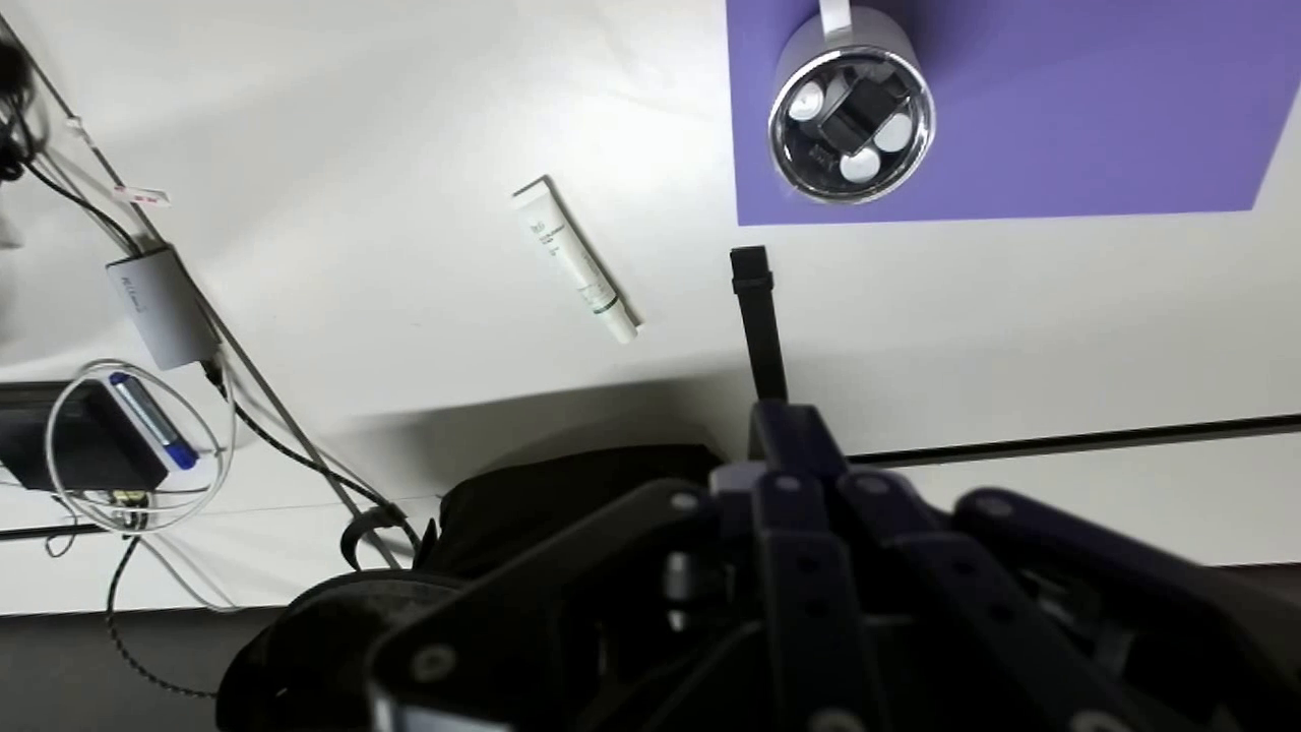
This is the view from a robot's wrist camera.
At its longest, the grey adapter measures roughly 10.0 cm.
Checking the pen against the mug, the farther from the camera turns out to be the pen.
